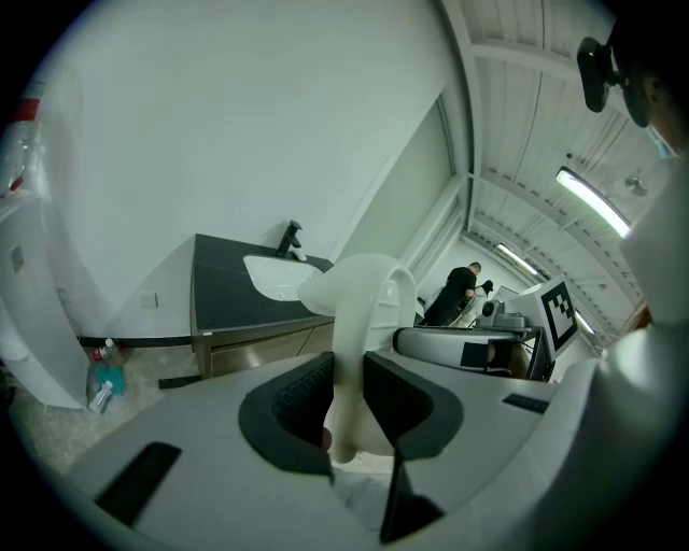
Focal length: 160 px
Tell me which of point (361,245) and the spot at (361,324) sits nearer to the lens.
the spot at (361,324)
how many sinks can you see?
just one
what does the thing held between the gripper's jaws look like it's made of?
it looks like smooth, glossy white plastic.
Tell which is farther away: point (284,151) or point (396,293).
point (284,151)
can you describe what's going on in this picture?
it's a wide fisheye view from a gripper in a white-walled room, with a curved, shiny white object between its dark jaws. behind it there's a dark countertop with a basin and a black faucet, and some bottles on the floor to the left. off to the right, someone in dark clothes is standing in the background under long ceiling lights.
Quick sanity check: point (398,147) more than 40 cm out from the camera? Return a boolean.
true
